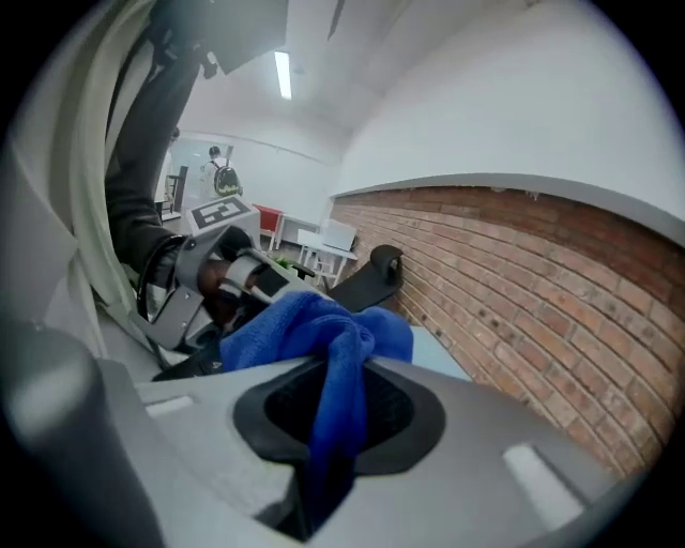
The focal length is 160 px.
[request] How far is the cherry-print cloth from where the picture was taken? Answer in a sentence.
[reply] I don't see any cherry-print cloth in this image.
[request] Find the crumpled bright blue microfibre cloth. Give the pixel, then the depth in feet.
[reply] column 311, row 325, 0.3 ft
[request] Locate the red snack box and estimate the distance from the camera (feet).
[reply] I'd need a view that shows the red snack box, and this one doesn't.
